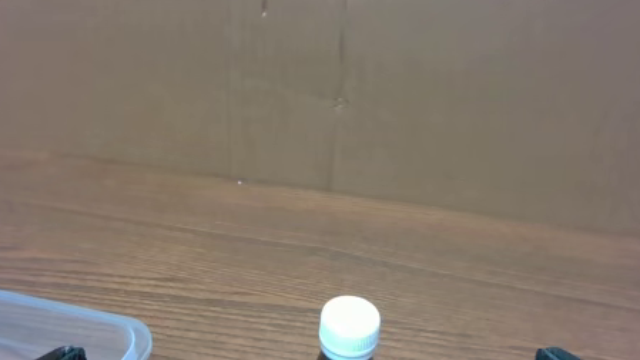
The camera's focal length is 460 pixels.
Operator: distance camera the spot at pixel <597, 94>
A. 54.3 cm B. 109.8 cm
Robot: A. 54.3 cm
Operator: Which is farther out, the spot at pixel <267, 147> or the spot at pixel <106, 251>?
A. the spot at pixel <106, 251> B. the spot at pixel <267, 147>
Robot: B. the spot at pixel <267, 147>
Operator: Could you estimate how far the spot at pixel <221, 258> is from the camera?
A. 66.6 cm B. 93.6 cm C. 47.4 cm
Robot: C. 47.4 cm
Operator: What's the distance between the spot at pixel <597, 94> and the spot at pixel <267, 147>?
A. 60.7 cm B. 40.8 cm
Robot: B. 40.8 cm
Operator: Could you check which is nearer to the camera, the spot at pixel <123, 275> or the spot at pixel <337, 252>?
A. the spot at pixel <337, 252> B. the spot at pixel <123, 275>
Robot: B. the spot at pixel <123, 275>
Operator: What's the depth of the spot at pixel <121, 290> in this frame?
A. 41.0 cm B. 77.1 cm
Robot: A. 41.0 cm
